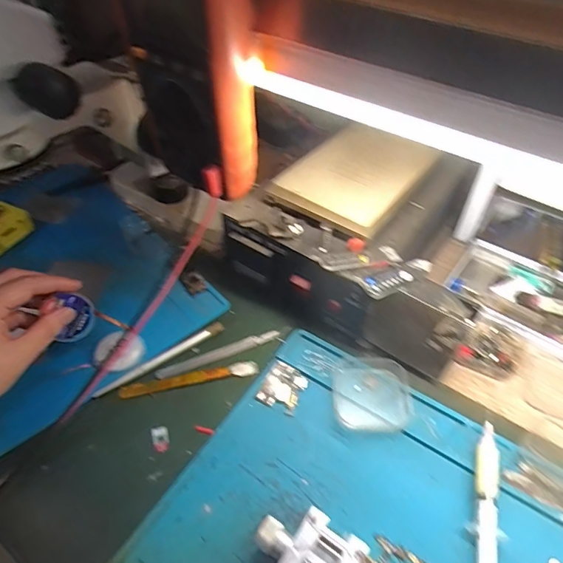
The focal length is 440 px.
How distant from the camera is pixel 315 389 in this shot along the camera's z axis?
0.387 meters

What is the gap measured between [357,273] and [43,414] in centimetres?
28.5

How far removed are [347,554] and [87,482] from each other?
198mm

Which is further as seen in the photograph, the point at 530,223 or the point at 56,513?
the point at 530,223

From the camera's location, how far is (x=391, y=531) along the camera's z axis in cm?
31.4

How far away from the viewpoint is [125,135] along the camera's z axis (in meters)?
0.415

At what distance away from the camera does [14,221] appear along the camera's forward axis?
0.495 m

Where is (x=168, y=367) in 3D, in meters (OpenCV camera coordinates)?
(-0.104, 0.079, 0.400)

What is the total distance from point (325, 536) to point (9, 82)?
0.361 m

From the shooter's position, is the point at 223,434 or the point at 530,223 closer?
the point at 223,434

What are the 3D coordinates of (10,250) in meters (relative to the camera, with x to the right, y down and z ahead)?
(-0.300, -0.035, 0.484)

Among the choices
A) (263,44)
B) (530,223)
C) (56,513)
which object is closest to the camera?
(263,44)

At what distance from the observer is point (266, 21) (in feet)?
0.896

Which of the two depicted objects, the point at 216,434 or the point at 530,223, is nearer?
the point at 216,434

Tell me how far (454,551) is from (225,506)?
16.4 cm

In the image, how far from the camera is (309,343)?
417mm

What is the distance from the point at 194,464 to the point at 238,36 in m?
0.304

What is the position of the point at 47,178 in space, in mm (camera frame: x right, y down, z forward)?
(-285, -126, 533)

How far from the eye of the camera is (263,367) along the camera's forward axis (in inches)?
15.86

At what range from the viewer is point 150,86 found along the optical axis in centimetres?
30.2

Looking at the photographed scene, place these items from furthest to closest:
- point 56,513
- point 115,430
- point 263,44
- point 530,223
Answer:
point 530,223 → point 115,430 → point 56,513 → point 263,44

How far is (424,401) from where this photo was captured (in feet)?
1.217

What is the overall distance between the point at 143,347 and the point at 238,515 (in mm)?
172
